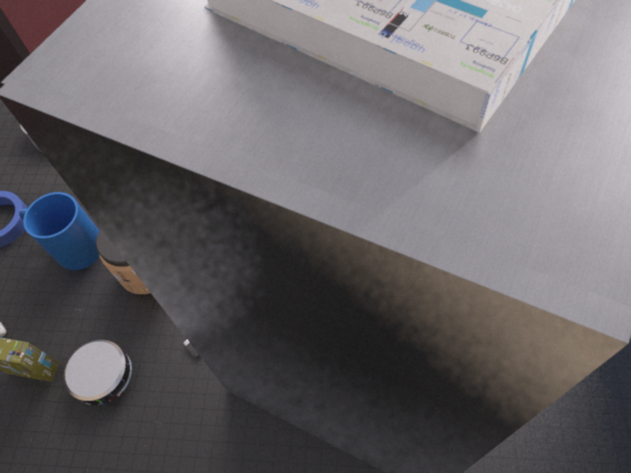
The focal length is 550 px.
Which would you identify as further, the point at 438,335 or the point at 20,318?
the point at 20,318

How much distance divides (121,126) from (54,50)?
2.83 inches

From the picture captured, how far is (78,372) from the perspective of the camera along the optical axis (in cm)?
75.0

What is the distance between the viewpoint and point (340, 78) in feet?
0.867

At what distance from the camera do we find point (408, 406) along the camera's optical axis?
0.390m

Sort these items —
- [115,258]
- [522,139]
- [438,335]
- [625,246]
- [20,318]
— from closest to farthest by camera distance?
[625,246]
[522,139]
[438,335]
[115,258]
[20,318]

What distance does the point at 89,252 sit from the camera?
0.856 meters

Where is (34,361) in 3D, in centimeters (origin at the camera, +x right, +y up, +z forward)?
(-37.7, -16.8, 73.6)

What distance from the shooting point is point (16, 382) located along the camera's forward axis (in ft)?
2.576

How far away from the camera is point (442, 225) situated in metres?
0.220

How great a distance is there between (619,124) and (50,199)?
799 mm

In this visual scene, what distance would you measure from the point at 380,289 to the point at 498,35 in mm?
122

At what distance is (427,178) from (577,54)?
0.104 meters

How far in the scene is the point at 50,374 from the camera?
0.777 meters

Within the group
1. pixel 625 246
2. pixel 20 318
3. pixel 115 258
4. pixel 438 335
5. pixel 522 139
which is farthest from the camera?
pixel 20 318

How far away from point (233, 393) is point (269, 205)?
578 millimetres

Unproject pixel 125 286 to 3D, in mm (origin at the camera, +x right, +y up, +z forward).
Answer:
(-285, -75, 824)

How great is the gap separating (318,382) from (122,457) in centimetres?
40.4

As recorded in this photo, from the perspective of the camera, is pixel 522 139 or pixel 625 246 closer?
pixel 625 246

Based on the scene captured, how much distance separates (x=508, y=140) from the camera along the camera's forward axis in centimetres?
23.9

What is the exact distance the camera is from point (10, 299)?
0.853 meters

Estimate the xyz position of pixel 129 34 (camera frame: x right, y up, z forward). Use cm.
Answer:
(-9.8, 10.7, 29.0)
